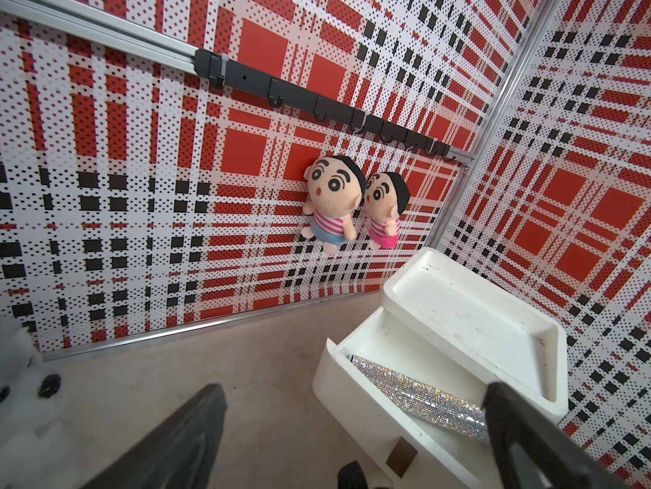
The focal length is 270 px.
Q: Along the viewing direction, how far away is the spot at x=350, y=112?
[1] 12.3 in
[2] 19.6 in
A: [2] 19.6 in
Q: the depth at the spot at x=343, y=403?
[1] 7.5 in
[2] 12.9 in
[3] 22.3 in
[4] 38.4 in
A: [2] 12.9 in
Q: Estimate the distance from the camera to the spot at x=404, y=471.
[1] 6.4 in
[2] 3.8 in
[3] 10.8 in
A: [3] 10.8 in
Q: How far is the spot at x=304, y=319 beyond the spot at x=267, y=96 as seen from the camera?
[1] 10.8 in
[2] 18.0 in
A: [1] 10.8 in
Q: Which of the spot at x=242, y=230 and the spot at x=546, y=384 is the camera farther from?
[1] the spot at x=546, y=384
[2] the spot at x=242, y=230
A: [2] the spot at x=242, y=230
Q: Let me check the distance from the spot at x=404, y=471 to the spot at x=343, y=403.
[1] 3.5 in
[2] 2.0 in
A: [1] 3.5 in
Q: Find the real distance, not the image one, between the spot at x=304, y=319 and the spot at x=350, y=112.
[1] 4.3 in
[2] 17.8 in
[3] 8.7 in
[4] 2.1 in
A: [2] 17.8 in
